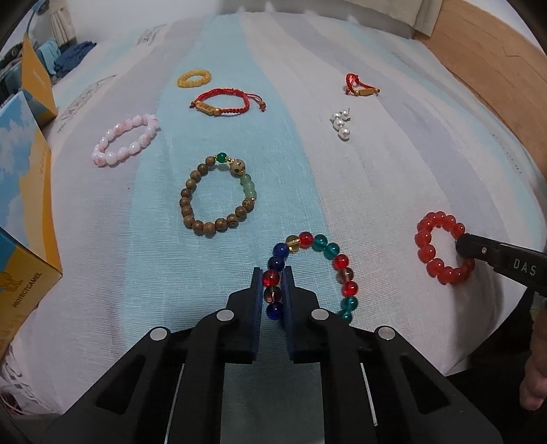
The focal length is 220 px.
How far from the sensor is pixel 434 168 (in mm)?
194

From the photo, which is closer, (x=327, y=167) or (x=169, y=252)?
(x=169, y=252)

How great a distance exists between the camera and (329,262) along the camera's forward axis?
0.434 feet

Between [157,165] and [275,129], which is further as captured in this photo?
[275,129]

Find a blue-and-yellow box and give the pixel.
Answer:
[18, 190]

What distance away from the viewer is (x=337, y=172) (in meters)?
0.169

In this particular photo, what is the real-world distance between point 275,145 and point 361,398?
0.179 m

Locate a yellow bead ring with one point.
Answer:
(195, 78)

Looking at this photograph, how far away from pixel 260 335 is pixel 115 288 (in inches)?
3.85

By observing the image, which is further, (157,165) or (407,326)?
(157,165)

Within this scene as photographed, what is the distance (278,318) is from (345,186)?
111mm

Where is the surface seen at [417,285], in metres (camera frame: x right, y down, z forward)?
(0.106, 0.046, 0.127)

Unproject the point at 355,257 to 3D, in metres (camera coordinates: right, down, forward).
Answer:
(0.055, 0.024, 0.135)

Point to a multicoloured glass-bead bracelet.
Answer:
(340,264)

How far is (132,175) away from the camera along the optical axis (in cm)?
15.0

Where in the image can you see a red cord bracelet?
[224,103]

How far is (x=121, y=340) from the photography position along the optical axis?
93mm

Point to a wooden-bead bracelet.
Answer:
[189,201]

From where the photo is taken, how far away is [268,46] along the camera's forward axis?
15.24 inches

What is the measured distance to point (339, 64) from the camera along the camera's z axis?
34.5 cm

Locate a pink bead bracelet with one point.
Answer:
[125,141]

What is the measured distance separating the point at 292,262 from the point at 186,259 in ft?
0.218

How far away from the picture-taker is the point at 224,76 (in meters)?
0.260
